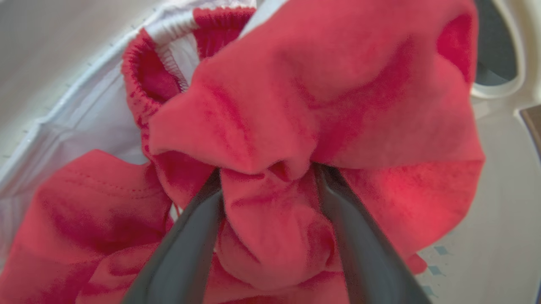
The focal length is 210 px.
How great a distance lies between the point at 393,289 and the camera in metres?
0.05

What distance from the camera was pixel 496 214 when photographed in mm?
282
